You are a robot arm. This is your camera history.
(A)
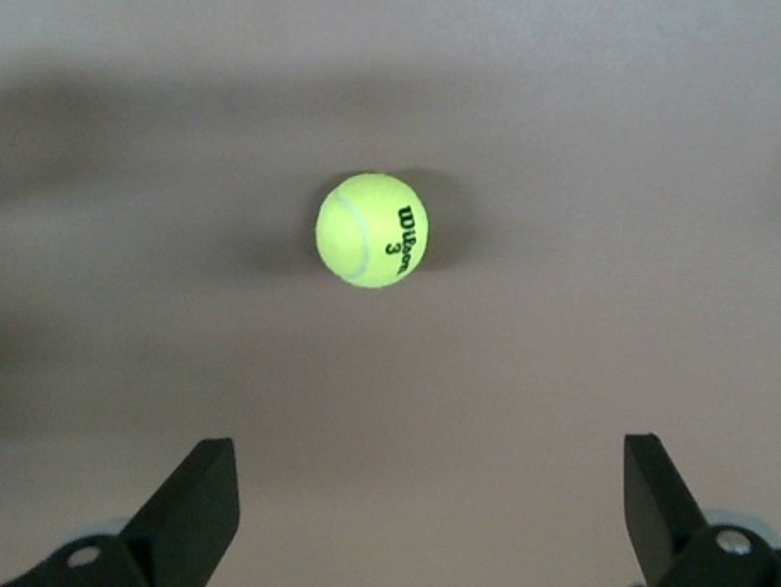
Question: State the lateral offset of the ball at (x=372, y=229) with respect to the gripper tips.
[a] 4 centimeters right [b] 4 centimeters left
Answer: b

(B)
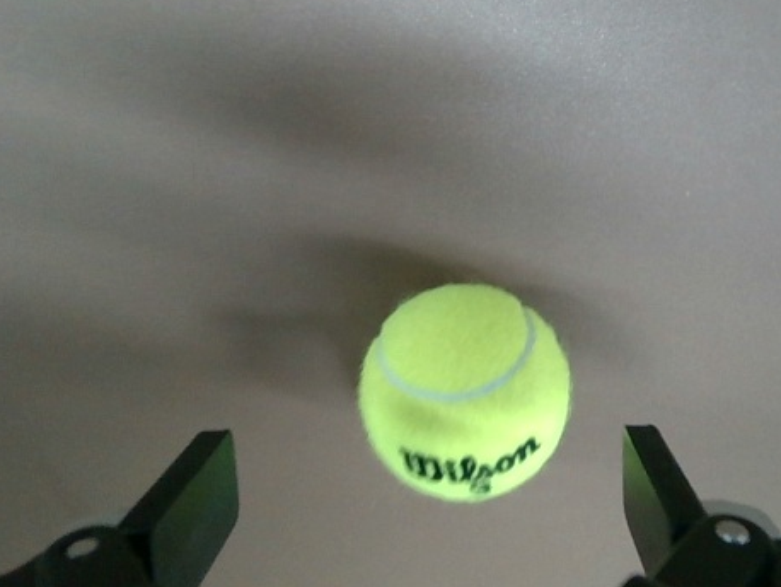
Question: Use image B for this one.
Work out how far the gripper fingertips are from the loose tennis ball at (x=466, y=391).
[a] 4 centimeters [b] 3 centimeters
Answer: b

